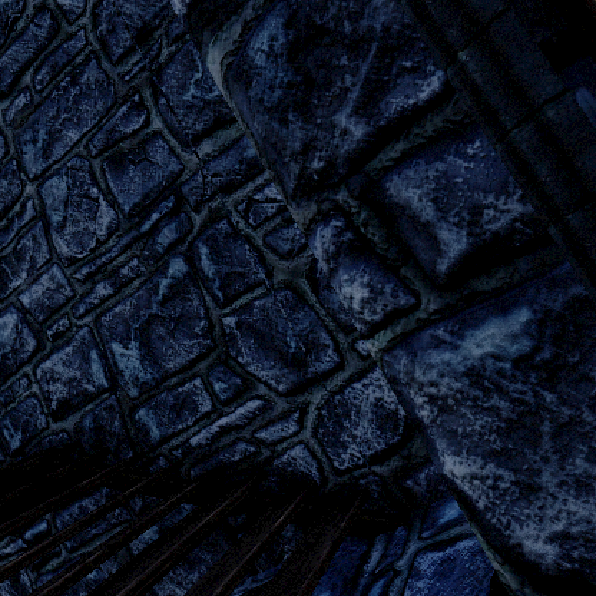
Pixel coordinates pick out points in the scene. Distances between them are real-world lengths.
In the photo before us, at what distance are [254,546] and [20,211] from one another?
11.9ft

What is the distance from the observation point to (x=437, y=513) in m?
2.77

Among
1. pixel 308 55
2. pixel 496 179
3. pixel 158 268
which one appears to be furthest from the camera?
pixel 158 268

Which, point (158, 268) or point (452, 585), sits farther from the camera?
point (158, 268)

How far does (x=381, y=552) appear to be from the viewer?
2725 millimetres

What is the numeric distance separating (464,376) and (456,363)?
42 mm

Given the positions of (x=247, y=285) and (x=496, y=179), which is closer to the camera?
(x=496, y=179)

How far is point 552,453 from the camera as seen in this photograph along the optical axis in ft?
3.84

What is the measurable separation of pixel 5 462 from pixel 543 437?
5.18 meters

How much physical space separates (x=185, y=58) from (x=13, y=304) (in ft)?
9.19

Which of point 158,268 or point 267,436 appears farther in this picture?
point 158,268

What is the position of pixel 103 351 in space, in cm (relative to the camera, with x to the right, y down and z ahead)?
(-164, 46, 411)

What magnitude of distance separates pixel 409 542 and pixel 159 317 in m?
2.45

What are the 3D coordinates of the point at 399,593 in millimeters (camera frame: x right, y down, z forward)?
(494, 1424, 2208)

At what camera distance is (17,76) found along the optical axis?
14.0 feet

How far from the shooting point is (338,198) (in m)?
1.37

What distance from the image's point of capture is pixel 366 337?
146cm

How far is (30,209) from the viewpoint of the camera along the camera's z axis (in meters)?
4.35

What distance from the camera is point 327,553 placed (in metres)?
2.49

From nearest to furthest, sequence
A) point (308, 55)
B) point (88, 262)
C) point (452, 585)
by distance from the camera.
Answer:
1. point (308, 55)
2. point (452, 585)
3. point (88, 262)

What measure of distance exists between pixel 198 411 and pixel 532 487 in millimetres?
2909

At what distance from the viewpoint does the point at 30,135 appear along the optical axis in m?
4.27

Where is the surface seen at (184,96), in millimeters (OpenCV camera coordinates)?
(-848, -1526, 3527)
